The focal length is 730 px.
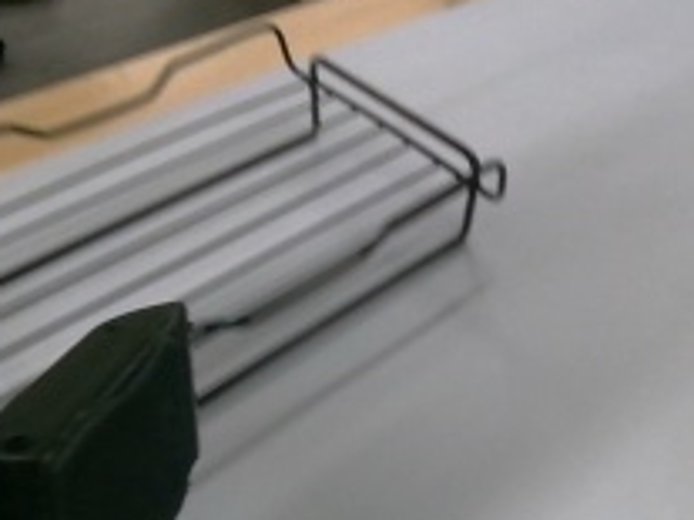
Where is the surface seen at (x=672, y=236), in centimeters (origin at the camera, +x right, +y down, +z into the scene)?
(14.9, -1.1, 32.4)

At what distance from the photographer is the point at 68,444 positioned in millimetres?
66

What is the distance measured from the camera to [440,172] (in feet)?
1.193

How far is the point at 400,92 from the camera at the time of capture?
1.373 ft

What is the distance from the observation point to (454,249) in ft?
1.053

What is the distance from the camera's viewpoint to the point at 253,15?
1.863m

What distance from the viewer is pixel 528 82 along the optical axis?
426mm

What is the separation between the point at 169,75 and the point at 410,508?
0.311 m

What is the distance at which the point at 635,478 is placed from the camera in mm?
235

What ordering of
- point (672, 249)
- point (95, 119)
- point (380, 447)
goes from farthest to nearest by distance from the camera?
point (95, 119), point (672, 249), point (380, 447)

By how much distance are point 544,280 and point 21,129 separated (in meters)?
0.286

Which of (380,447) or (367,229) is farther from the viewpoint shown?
(367,229)

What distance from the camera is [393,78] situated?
16.89 inches

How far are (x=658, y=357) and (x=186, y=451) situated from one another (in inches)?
9.08

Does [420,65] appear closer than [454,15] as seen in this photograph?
Yes

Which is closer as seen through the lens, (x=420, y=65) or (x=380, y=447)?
(x=380, y=447)

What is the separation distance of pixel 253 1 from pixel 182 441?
6.425 feet

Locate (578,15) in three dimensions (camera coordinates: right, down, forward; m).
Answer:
(0.157, -0.165, 0.489)

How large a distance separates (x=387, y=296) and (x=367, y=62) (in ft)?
0.639

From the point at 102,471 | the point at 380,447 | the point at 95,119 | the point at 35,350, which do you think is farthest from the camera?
the point at 95,119

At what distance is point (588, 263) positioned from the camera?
31.3 cm

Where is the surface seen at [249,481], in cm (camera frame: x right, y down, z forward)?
(-3.2, 7.3, 24.0)

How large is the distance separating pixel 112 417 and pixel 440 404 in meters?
0.199
